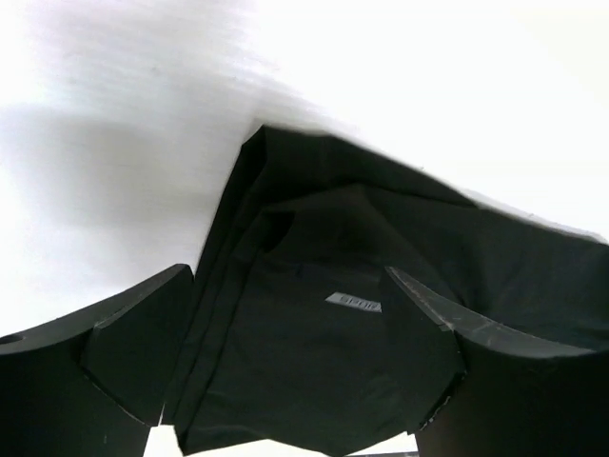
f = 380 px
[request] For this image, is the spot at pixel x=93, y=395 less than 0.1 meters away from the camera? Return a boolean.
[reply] true
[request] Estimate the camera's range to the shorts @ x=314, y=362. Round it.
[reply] 26 centimeters
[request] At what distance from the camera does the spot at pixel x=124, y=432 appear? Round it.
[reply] 9 centimeters
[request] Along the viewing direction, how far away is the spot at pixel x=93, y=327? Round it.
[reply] 8 centimeters
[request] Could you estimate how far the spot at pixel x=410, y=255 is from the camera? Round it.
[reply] 21 centimeters
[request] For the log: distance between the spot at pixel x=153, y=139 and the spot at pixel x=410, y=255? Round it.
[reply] 14 centimeters
